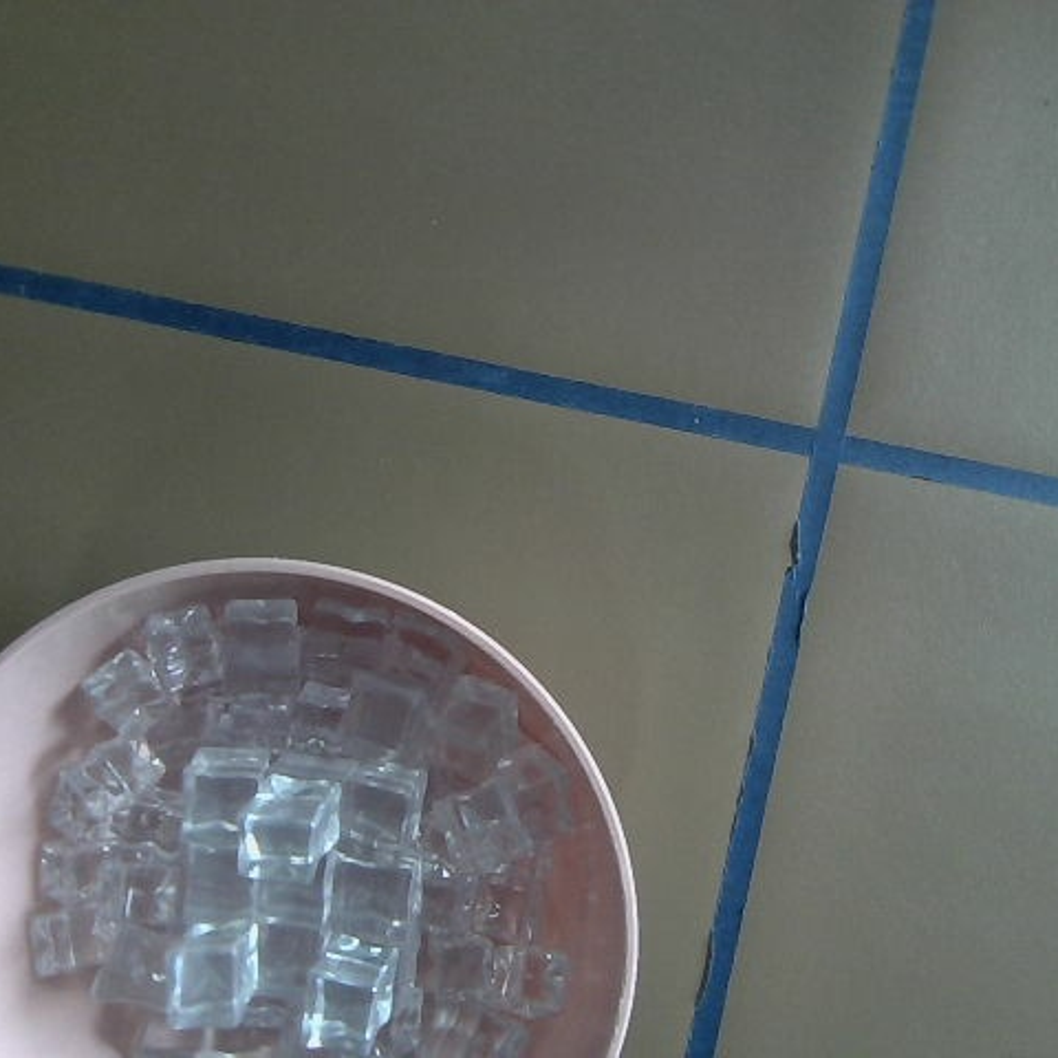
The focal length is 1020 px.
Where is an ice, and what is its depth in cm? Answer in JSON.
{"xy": [214, 970], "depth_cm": 31.5}
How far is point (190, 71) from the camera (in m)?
0.356
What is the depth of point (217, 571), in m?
0.269
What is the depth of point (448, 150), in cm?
35.8
